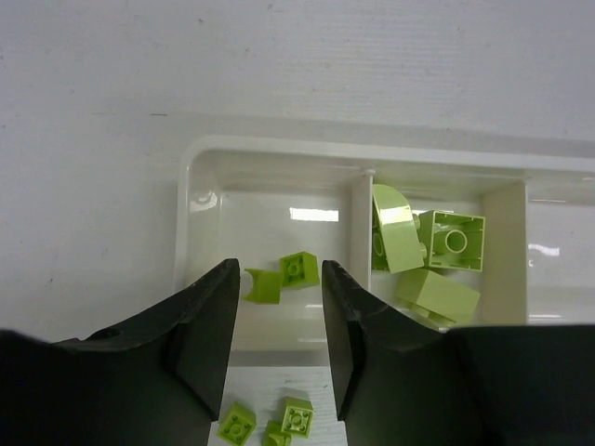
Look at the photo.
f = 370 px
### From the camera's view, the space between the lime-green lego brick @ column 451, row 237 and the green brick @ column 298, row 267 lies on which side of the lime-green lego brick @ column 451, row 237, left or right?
left

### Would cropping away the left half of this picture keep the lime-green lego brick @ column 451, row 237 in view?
yes

